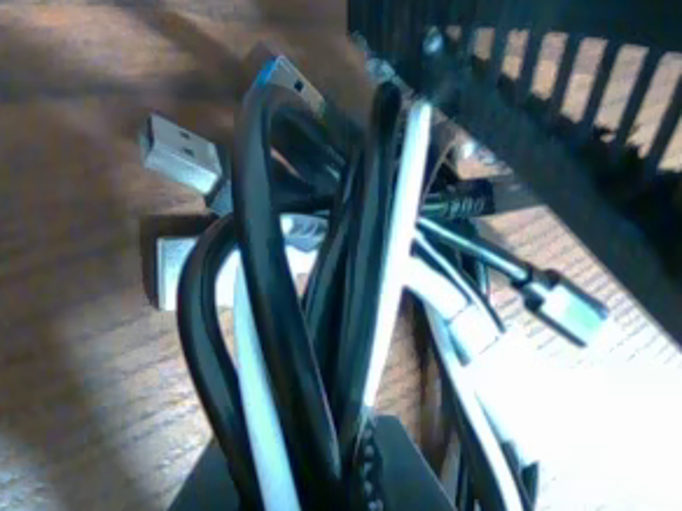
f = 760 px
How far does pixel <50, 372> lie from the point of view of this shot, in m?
0.114 m.
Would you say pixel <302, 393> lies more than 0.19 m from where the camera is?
No.
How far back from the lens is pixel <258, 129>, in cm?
10.6 cm.
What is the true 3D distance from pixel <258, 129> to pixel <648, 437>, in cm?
18.3 cm.
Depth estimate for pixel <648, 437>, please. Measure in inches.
9.4 in.
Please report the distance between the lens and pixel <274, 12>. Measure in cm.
14.1 cm.
